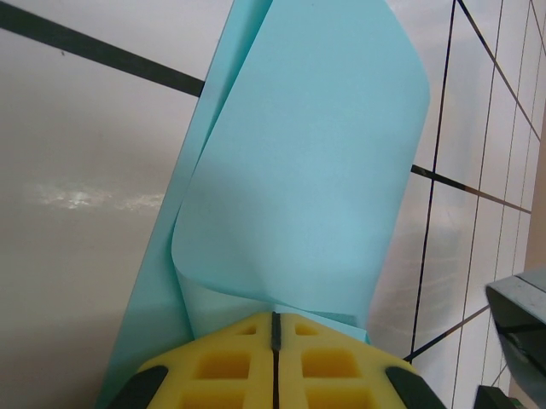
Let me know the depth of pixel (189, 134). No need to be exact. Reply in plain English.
The depth is 75 mm.

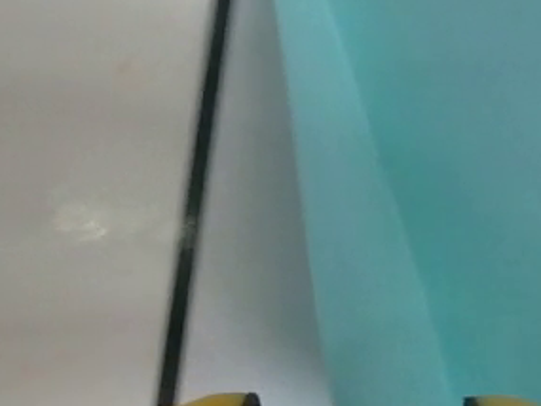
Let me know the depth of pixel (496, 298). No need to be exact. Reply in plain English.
The depth is 156 mm.

